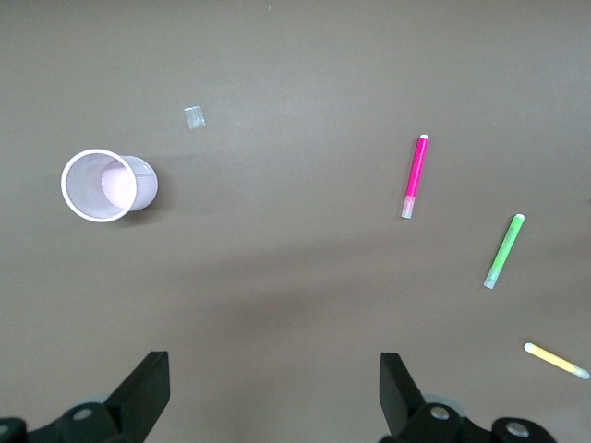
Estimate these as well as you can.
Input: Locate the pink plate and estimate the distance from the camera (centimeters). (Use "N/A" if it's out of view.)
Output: N/A
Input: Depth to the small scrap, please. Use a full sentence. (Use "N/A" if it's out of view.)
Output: Relative to the camera, the small scrap sits at a depth of 50.9 cm.
